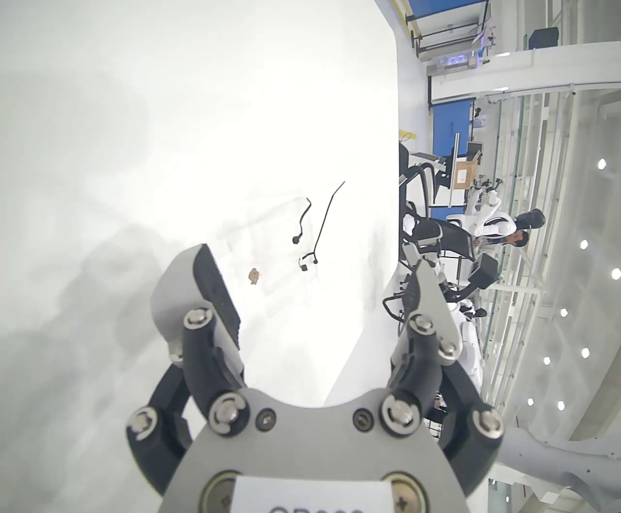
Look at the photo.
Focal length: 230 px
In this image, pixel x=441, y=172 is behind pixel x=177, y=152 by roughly 2011 mm.
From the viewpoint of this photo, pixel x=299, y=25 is 213 mm away.
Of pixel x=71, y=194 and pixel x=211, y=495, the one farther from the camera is pixel x=71, y=194.
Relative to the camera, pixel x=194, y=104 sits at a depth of 138 mm.
